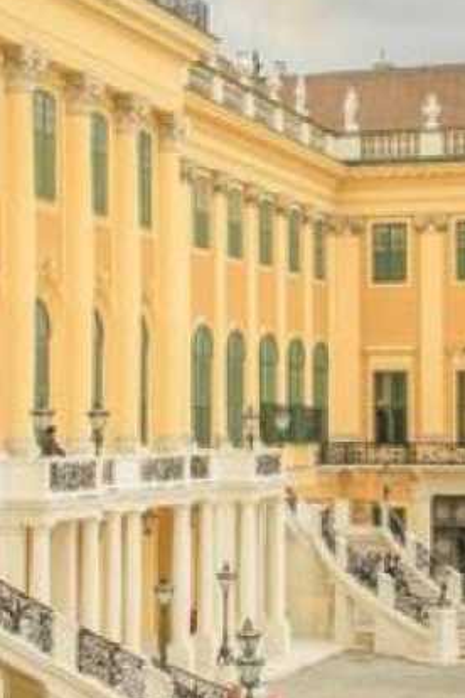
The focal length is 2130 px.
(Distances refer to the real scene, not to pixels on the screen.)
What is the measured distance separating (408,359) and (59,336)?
87.4 ft

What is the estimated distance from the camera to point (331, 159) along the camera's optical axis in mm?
64292

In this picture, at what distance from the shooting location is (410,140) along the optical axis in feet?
218

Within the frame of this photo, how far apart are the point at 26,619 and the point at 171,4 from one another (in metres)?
19.0

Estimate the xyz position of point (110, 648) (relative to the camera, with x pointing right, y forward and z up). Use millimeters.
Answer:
(-1789, 31278, -4377)

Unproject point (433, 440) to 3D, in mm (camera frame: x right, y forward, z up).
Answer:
(6144, 65285, -2801)

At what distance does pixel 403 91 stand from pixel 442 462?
1417cm

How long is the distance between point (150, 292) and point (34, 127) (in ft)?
23.7

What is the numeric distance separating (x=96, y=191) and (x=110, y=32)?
10.5ft

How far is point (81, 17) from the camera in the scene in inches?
1626

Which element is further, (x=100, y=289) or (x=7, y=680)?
(x=100, y=289)

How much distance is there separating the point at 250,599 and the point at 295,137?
1987 centimetres

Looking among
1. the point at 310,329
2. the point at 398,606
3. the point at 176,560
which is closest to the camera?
the point at 176,560

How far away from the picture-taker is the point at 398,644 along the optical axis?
49554 mm

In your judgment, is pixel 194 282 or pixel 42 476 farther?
pixel 194 282

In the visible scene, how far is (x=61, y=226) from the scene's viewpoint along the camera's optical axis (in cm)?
4145

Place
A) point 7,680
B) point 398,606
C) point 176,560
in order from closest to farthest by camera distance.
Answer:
point 7,680 → point 176,560 → point 398,606

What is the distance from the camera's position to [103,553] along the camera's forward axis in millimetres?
38151

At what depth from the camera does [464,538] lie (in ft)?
210

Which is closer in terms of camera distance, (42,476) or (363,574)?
(42,476)

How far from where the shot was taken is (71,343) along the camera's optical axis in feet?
136

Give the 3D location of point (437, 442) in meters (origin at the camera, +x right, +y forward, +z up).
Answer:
(6.23, 65.16, -2.85)

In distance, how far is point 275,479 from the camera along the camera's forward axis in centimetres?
4670
